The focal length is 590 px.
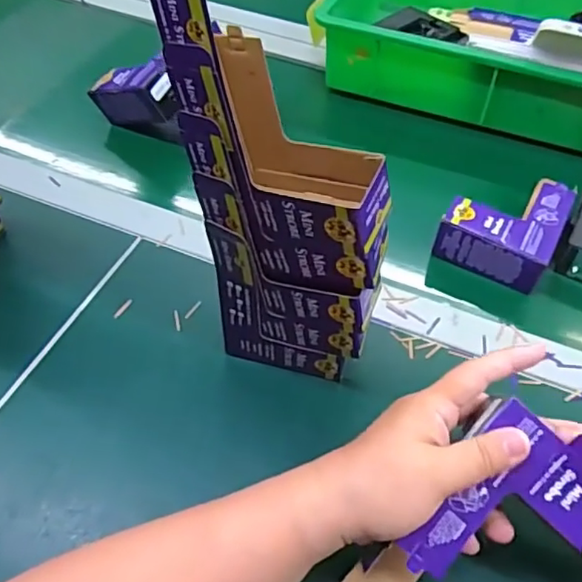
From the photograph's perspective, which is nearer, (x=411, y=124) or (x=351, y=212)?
(x=351, y=212)

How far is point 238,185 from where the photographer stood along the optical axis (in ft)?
1.059

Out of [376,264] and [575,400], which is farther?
[575,400]

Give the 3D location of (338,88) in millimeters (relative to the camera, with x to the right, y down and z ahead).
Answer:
(59, -244, 689)

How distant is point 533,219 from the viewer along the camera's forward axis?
20.14 inches

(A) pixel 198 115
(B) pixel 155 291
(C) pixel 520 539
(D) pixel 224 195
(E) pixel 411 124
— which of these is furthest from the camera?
(E) pixel 411 124

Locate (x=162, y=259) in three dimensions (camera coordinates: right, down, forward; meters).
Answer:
(-0.114, -0.030, 0.539)

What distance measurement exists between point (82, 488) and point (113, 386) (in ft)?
0.252

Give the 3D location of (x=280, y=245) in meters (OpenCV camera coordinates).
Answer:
(-0.005, -0.028, 0.353)

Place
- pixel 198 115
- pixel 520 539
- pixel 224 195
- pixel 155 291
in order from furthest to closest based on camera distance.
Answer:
pixel 155 291
pixel 520 539
pixel 224 195
pixel 198 115

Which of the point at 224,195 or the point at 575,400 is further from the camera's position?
the point at 575,400

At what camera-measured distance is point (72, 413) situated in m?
0.442

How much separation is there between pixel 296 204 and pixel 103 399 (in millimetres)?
235

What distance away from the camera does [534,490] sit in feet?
1.052

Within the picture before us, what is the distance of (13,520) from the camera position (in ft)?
1.307

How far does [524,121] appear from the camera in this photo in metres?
0.619

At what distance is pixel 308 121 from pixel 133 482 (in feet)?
1.557

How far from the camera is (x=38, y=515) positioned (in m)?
0.401

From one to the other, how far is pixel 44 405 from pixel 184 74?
274 millimetres

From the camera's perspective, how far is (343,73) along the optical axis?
26.33 inches

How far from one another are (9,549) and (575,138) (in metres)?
0.626

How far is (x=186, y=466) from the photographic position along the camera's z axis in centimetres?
43.6
